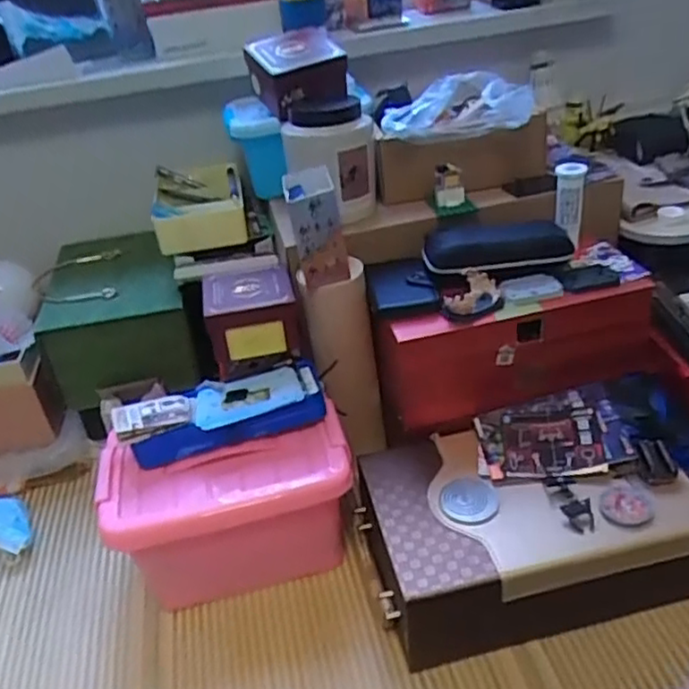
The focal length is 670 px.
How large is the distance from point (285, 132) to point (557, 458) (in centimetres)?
48.3

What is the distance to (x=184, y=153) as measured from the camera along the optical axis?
1.052m

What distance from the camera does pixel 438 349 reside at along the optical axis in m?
0.709

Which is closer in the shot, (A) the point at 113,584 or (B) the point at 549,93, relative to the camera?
(A) the point at 113,584

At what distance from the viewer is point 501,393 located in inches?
29.80

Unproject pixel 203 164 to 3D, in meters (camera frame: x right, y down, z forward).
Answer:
(-0.223, -0.285, 1.057)

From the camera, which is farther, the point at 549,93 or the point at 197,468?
the point at 549,93

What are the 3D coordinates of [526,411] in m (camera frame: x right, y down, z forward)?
(0.199, 0.073, 0.731)

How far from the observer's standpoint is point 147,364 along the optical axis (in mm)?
881

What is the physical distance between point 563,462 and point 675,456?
0.398ft

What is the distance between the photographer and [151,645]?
70.6cm

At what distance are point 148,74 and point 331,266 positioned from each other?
46.8 centimetres

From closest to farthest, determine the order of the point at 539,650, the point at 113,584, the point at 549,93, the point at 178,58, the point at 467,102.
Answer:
the point at 539,650 → the point at 113,584 → the point at 467,102 → the point at 178,58 → the point at 549,93

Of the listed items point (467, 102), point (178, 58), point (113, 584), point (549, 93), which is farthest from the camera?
point (549, 93)

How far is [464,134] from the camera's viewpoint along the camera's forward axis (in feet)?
2.619

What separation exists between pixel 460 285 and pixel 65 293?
556 mm

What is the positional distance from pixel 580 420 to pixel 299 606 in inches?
14.09

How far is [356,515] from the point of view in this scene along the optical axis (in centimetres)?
75.4

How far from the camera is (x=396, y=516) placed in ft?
2.191

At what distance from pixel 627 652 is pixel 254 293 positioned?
52.9 centimetres

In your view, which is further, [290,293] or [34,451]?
[34,451]

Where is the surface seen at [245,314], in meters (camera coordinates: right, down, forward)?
(-0.108, -0.033, 0.730)

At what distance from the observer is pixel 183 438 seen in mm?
706
